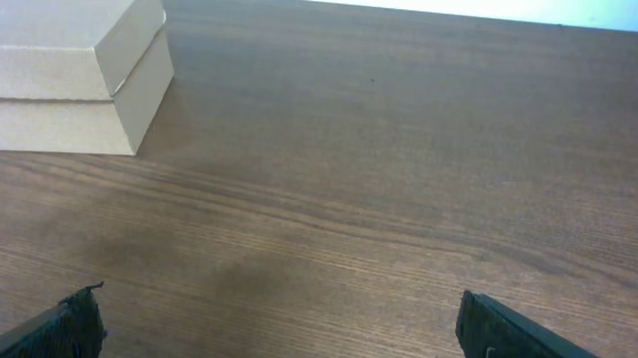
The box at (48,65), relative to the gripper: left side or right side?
left
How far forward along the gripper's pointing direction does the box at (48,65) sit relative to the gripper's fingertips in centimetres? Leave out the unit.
19.6
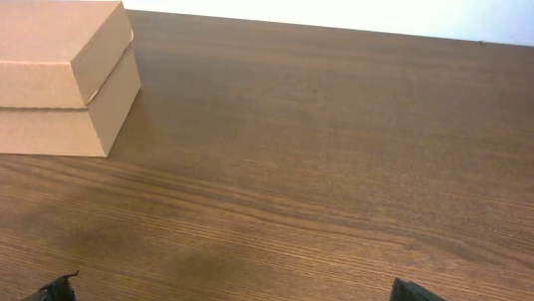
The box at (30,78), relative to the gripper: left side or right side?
left
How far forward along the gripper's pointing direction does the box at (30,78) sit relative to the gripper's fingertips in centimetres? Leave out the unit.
19.6
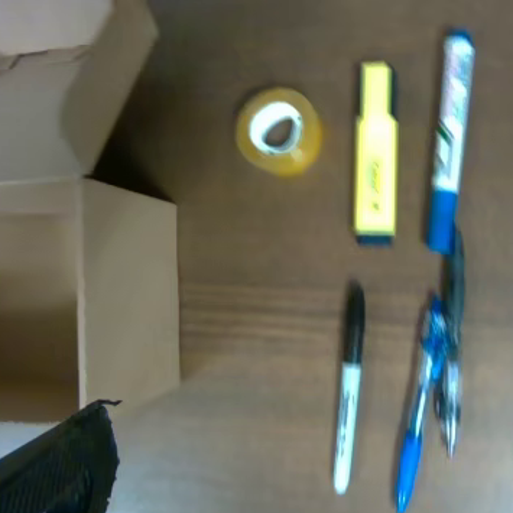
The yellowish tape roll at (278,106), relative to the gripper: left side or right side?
left
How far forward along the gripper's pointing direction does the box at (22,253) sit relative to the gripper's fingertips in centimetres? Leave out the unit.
27.3
